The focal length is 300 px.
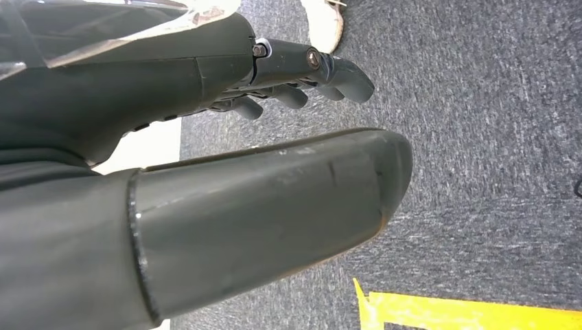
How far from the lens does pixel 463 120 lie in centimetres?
44.9

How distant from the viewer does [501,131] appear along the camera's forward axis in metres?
0.417

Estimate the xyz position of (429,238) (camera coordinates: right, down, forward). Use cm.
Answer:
(22.0, 11.3, 47.2)

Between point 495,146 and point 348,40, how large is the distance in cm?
33.3

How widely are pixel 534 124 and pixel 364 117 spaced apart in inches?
10.06

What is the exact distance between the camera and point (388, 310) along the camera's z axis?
50.8cm

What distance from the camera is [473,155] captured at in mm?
438

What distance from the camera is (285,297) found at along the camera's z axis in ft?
2.181

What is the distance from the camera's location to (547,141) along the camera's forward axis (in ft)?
1.257

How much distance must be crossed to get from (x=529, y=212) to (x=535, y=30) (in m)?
0.246

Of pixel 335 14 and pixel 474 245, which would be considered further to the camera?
pixel 335 14

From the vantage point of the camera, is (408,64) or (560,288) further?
(408,64)

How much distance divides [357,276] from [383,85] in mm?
355

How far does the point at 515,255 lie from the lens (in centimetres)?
39.8

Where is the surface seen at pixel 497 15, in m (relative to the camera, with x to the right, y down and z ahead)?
(0.297, -0.221, 0.425)

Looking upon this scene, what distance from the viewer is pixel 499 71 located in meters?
0.423

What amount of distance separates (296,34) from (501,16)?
417 mm

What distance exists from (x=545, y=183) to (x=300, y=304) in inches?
19.19

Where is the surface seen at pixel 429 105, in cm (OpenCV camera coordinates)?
(22.5, -10.2, 48.5)

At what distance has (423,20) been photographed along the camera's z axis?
0.494 m

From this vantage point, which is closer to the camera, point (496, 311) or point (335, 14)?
point (496, 311)
